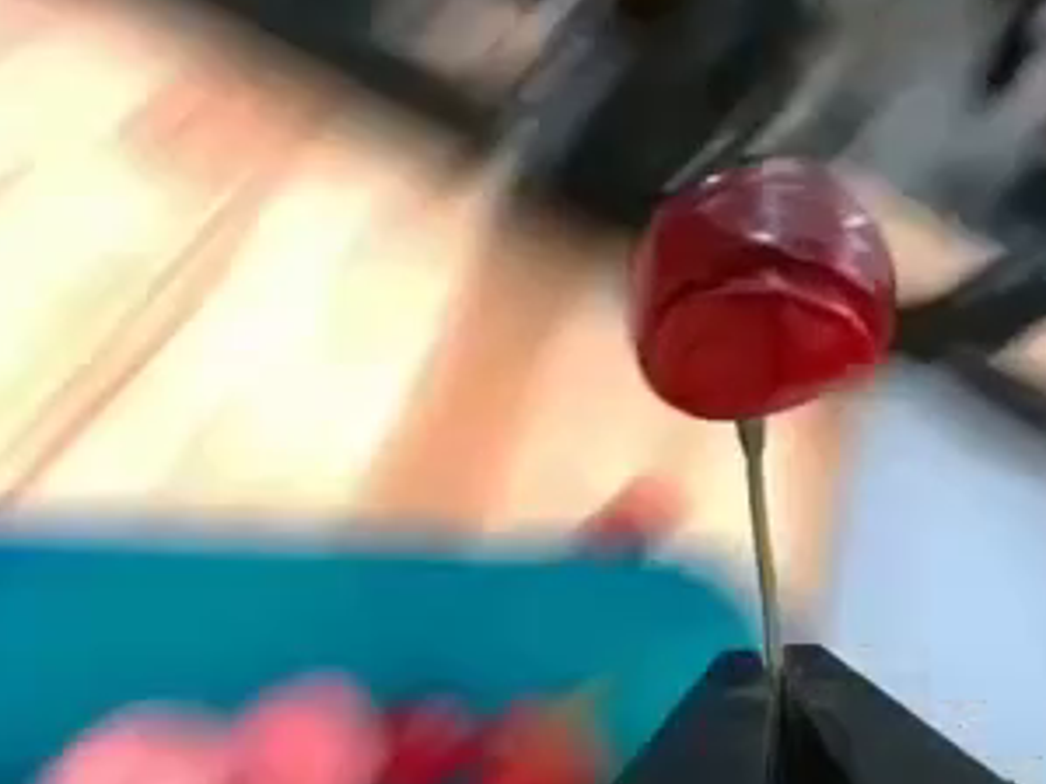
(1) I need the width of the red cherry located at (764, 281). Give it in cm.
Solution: The red cherry located at (764, 281) is approximately 2.3 cm in width.
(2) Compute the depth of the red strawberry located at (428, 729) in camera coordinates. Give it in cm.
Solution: The red strawberry located at (428, 729) lies at roughly 27.0 cm from the camera.
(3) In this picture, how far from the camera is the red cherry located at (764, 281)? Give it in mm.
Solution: The distance between the lens and the red cherry located at (764, 281) is 92 mm.
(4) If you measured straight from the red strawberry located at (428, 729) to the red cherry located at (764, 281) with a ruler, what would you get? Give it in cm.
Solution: The real-world distance between the red strawberry located at (428, 729) and the red cherry located at (764, 281) is approximately 20.2 cm.
